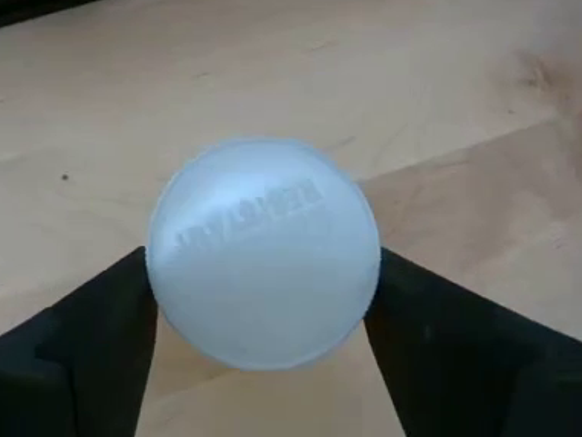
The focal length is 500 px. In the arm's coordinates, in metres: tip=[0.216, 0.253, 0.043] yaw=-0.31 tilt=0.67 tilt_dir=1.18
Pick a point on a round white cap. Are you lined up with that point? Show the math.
Round white cap: pixel (261, 248)
Spot straight below the gripper: (265, 270)
Offset right in the picture ≈ -0.003 m
Offset up in the picture ≈ 0.001 m
Picture right, in the arm's axes = (cos(yaw), sin(yaw)) = (cos(-0.31), sin(-0.31)) = (0.952, -0.305)
Picture up, in the arm's axes = (-sin(yaw), cos(yaw)) = (0.305, 0.952)
Move = offset right · picture right + offset up · picture up = -0.003 · (0.952, -0.305) + 0.001 · (0.305, 0.952) = (-0.003, 0.002) m
New position = tip + move = (0.216, 0.253) + (-0.003, 0.002) = (0.213, 0.255) m
Length of the move = √((-0.003)² + 0.002²) = 0.004 m
Lined up (within 0.02 m)? 0.004 < 0.02, so yes
